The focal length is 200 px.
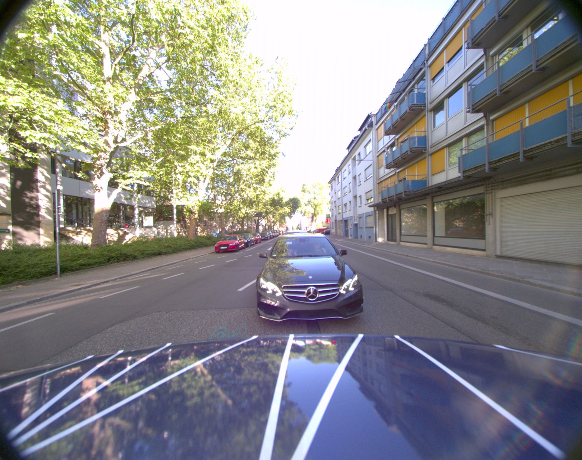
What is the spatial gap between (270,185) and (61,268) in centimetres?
2706

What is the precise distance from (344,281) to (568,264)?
28.3 ft

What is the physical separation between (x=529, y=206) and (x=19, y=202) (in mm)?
25989

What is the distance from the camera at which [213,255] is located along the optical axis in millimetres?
15528

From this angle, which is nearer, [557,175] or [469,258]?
[557,175]

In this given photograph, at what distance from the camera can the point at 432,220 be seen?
12.9 m

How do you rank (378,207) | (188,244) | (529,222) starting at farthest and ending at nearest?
(378,207), (188,244), (529,222)

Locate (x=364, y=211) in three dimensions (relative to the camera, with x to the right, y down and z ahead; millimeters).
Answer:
(8870, -2597, 25096)

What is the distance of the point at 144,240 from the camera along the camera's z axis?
14334 millimetres

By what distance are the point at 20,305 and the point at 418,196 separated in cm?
1776

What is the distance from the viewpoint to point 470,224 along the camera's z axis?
16.7m

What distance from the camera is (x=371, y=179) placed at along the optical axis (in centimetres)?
2253

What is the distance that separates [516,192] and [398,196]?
6356mm

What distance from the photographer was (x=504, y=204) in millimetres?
8474

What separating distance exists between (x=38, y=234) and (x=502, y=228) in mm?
25884

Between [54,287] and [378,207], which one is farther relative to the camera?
[378,207]

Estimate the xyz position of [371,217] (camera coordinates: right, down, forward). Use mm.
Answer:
(9009, -1721, 23317)

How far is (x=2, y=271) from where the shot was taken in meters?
6.37

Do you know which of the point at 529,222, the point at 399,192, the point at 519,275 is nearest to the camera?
the point at 519,275

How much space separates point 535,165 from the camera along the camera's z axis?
6.88 meters

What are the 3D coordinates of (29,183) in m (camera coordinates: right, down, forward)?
(-16.68, -3.10, 13.00)

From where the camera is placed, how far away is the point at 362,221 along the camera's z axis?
2588cm
